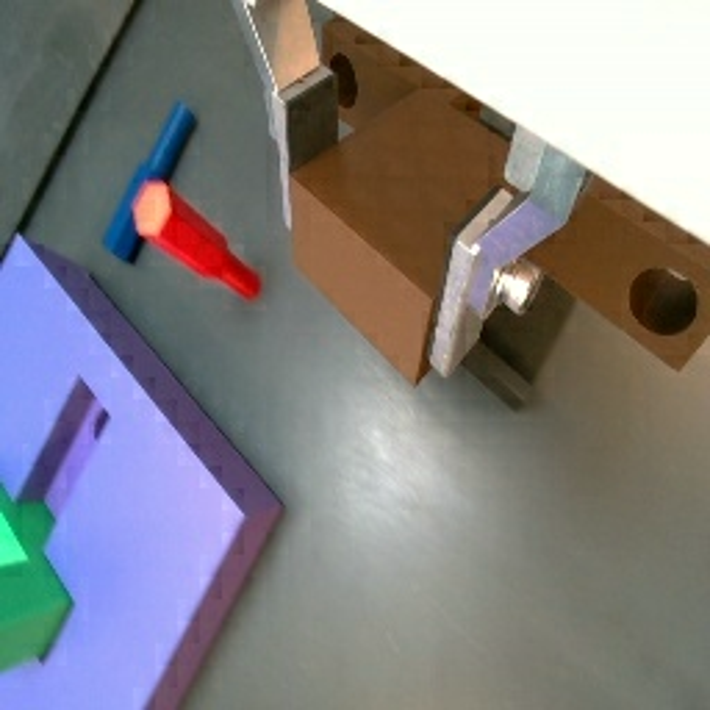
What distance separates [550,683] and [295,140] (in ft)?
0.774

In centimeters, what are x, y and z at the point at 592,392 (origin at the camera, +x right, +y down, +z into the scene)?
(13.6, 1.4, 23.8)

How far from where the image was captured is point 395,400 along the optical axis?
0.880 ft

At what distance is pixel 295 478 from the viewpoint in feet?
0.918

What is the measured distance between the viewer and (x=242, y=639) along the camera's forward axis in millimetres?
276

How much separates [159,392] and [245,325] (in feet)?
0.217

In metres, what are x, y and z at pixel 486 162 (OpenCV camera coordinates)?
(0.054, -0.056, 0.166)

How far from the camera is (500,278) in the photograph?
116 millimetres

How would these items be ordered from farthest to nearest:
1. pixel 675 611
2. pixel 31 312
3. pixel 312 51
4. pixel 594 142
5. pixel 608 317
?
pixel 31 312
pixel 675 611
pixel 608 317
pixel 312 51
pixel 594 142

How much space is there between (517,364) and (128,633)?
247mm

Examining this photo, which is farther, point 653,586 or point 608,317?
point 653,586

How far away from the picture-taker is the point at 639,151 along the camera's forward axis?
6.1 cm

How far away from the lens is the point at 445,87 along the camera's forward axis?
0.194 m

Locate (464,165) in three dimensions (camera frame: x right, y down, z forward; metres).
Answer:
(0.045, -0.055, 0.164)

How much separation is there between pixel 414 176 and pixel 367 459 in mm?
147

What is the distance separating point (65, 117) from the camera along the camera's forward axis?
366 millimetres

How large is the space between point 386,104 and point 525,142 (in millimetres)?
129

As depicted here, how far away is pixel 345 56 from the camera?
0.734ft

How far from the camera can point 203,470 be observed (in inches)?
9.37

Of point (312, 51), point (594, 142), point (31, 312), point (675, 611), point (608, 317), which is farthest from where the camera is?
point (31, 312)

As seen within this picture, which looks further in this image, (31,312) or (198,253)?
(31,312)

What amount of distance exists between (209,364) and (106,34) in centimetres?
24.0

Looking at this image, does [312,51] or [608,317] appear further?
[608,317]
